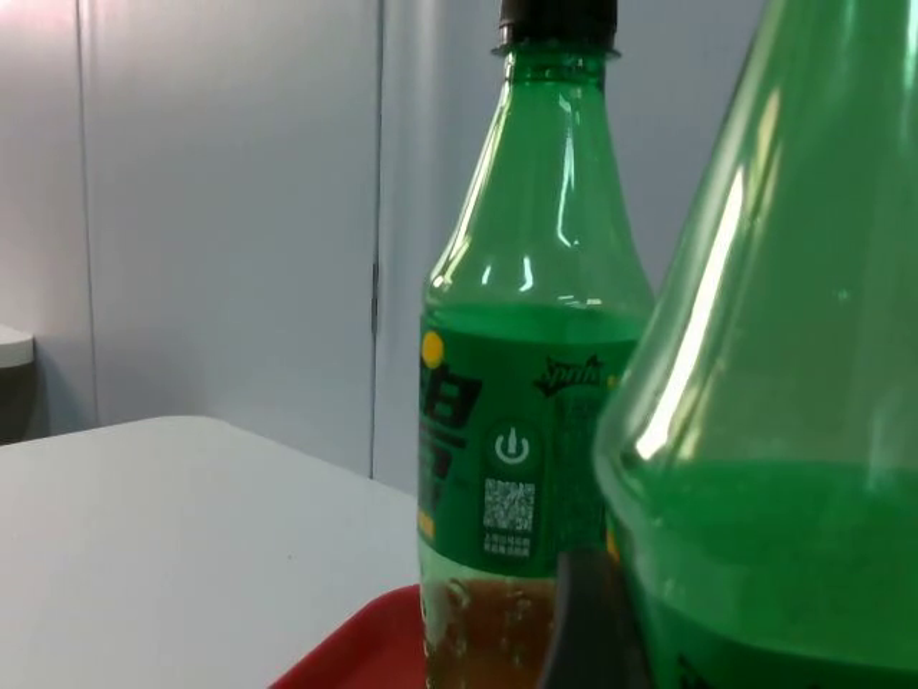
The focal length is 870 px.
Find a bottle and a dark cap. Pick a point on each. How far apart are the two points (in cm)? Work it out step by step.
Bottle: pixel (540, 297), depth ≈ 20.8 cm
Dark cap: pixel (581, 22), depth ≈ 20.5 cm
Difference across the image ≈ 6.4 cm
Depth difference = 20.8 − 20.5 = 0.3 cm
Distance = √(difference across the image² + depth difference²) = √(6.4² + 0.3²) = 6.4 cm
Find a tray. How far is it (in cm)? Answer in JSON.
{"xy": [375, 652], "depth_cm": 35.5}
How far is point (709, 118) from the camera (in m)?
0.375
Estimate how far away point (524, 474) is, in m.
0.211
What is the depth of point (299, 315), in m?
0.590
